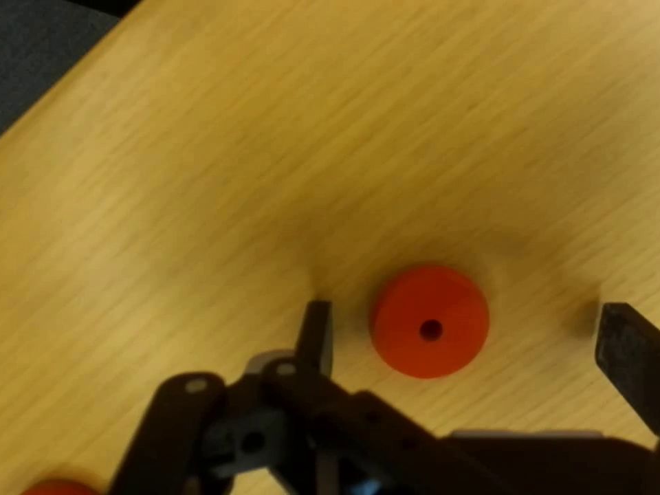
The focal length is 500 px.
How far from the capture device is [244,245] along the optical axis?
15.7cm

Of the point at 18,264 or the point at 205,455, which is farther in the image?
the point at 18,264

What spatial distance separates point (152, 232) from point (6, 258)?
1.78 inches

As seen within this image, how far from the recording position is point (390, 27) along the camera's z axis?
136mm

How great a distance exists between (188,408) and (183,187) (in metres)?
0.07

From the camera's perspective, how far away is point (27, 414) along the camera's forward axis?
0.584ft

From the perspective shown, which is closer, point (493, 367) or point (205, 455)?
point (205, 455)

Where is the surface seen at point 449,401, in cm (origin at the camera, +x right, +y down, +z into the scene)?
(4.1, 5.3, 17.0)

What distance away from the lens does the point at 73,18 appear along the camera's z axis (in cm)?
101.2

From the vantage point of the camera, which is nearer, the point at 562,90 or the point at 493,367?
the point at 562,90

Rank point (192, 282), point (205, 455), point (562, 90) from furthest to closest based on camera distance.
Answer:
1. point (192, 282)
2. point (562, 90)
3. point (205, 455)

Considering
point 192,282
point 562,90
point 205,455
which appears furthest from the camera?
point 192,282

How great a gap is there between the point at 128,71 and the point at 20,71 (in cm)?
110.0

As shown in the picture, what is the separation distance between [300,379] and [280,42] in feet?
0.29

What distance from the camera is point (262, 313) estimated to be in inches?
6.43

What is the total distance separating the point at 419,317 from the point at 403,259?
0.02 meters

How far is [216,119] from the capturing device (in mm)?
146

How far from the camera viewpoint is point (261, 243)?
0.513 feet

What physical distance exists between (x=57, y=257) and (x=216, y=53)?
0.258ft

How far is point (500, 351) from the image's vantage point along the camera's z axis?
0.16m

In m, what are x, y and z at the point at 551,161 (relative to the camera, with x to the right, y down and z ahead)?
(0.066, -0.025, 0.145)

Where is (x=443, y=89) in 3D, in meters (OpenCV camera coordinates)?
(0.032, -0.044, 0.140)

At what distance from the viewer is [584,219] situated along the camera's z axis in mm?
149
